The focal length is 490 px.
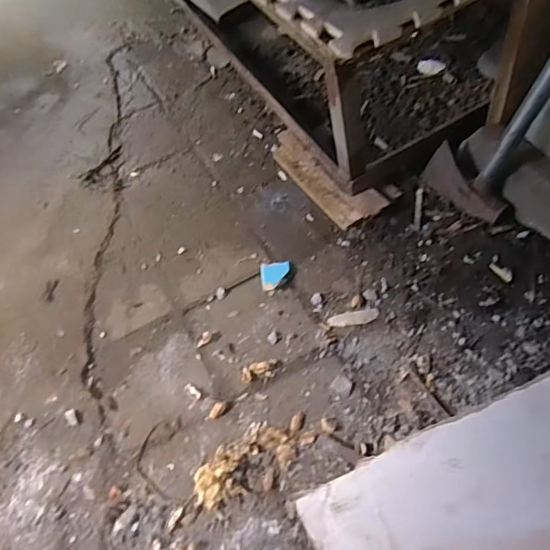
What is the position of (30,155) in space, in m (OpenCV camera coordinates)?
(-0.587, -0.286, 1.176)

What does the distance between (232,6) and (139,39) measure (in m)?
0.292

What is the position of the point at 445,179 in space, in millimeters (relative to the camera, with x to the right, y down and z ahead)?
(330, -186, 950)

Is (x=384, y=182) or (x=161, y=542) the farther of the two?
(x=384, y=182)

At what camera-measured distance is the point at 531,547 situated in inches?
22.55

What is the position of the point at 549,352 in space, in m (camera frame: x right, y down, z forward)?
(0.436, 0.123, 0.778)

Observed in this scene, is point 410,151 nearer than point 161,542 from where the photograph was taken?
No

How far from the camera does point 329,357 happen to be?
2.676 feet

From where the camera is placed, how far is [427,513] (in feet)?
2.009

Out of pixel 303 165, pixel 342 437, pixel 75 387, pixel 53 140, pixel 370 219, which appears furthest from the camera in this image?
pixel 53 140

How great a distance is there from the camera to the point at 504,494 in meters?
0.607

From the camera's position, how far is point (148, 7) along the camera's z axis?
1.512m

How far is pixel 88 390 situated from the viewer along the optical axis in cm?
82.5

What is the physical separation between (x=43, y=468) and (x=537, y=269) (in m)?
0.867

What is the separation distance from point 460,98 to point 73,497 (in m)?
1.072

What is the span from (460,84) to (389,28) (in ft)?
1.718

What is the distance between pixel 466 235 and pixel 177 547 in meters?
0.706

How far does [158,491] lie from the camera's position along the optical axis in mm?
721

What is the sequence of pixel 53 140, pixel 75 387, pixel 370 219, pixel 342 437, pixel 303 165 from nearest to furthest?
pixel 342 437 → pixel 75 387 → pixel 370 219 → pixel 303 165 → pixel 53 140

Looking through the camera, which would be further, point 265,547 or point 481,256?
point 481,256

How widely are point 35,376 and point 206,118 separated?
2.315ft

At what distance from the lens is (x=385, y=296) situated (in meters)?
0.866

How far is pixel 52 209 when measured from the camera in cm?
106.5
